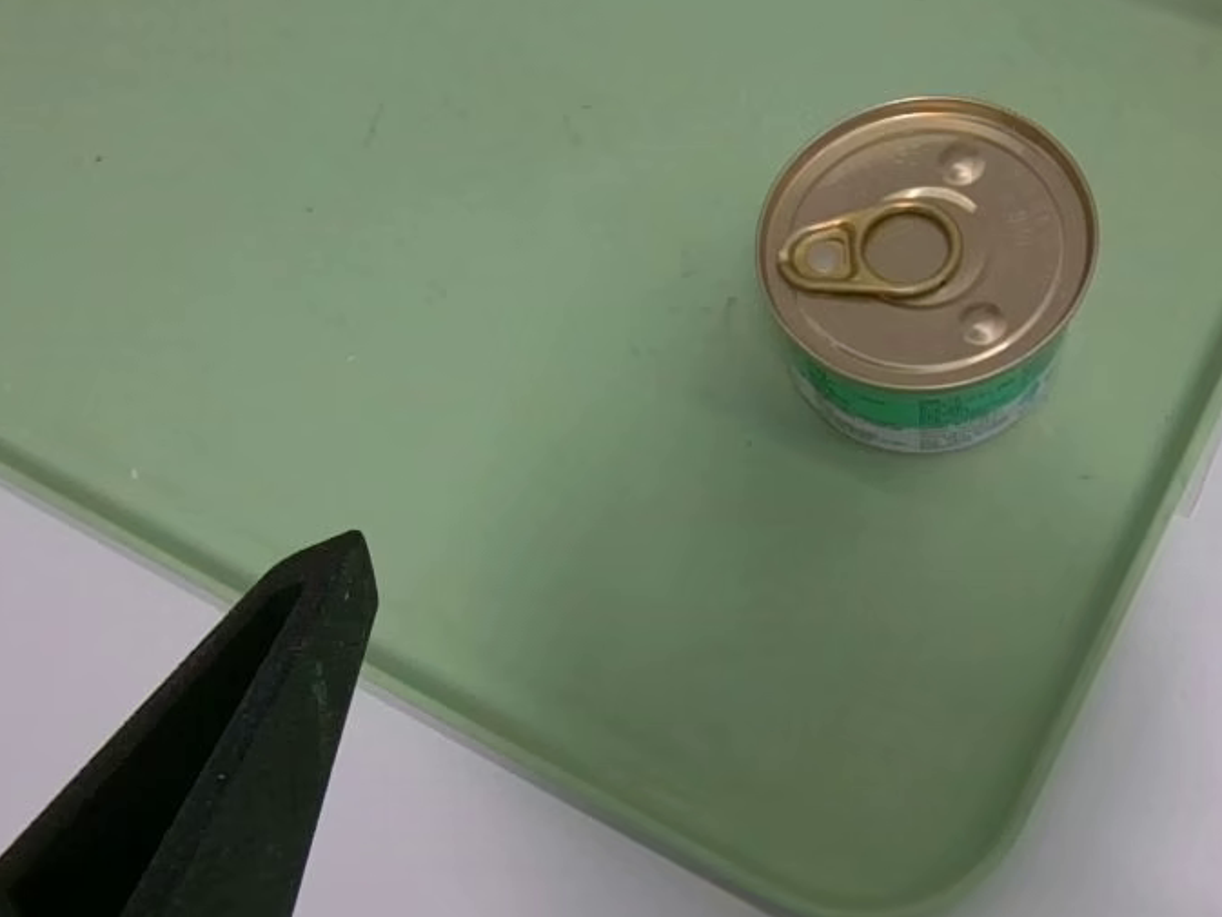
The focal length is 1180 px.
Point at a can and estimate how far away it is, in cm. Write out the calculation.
Pixel: (930, 206)
Edge pixels: (881, 105), (991, 434)
Apparent size = √((991 − 881)² + (434 − 105)²) = 347 px
Physical size ≈ 7.1 cm
Distance from the camera = focal length × physical size ÷ apparent size = 1180 × 7.1 ÷ 347 = 24.1 cm
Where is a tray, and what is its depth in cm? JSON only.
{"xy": [251, 236], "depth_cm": 30.2}
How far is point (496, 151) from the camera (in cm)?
29.7
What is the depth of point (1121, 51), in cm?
27.6
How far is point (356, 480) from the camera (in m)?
0.278
